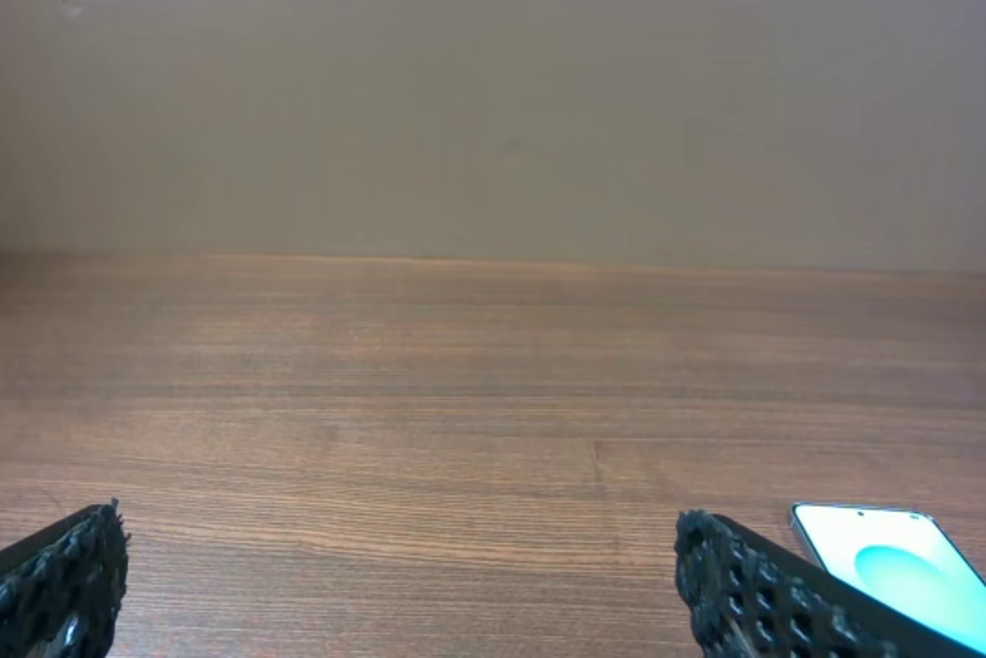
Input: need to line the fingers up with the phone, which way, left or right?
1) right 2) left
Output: 1)
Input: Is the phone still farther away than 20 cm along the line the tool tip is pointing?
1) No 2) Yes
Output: 1)
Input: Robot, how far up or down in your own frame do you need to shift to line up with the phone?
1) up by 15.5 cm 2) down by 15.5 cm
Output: 2)
